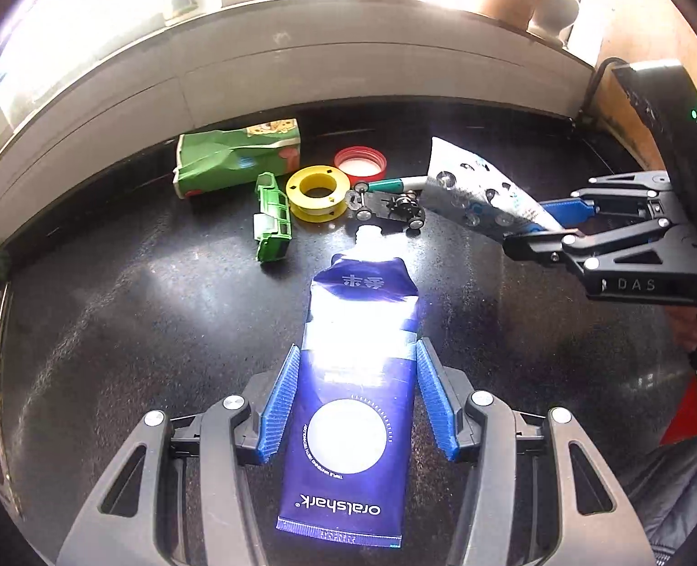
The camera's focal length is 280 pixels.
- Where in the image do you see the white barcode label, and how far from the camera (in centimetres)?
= not visible
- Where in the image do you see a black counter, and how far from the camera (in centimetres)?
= (126,324), 18.4 centimetres
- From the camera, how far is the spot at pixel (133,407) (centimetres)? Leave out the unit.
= 15.4
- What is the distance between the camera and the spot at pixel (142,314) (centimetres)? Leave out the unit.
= 19.0
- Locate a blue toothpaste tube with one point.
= (353,419)
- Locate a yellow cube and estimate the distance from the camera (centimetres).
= can't see any yellow cube
